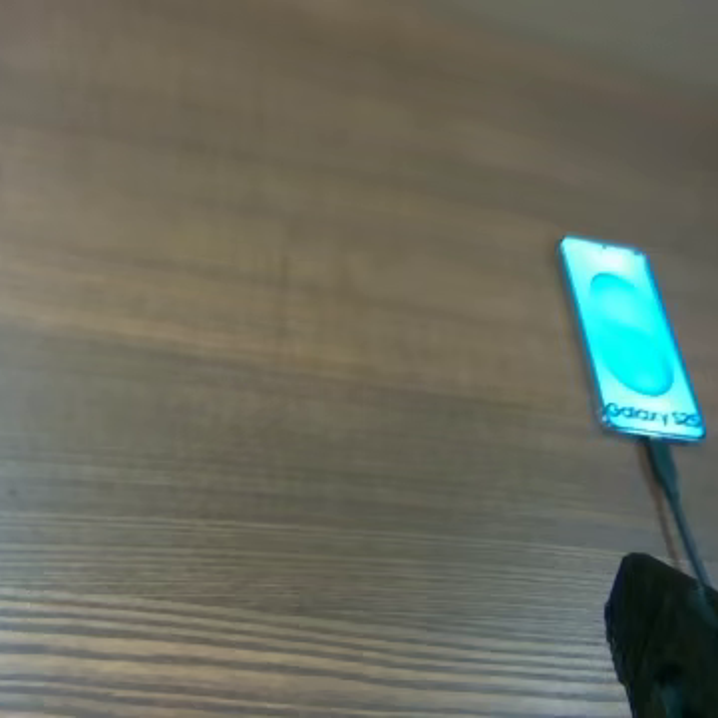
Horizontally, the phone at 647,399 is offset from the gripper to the right.
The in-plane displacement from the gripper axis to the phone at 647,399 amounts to 20.5 cm right and 11.6 cm down.
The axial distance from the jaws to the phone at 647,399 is 26.1 cm.
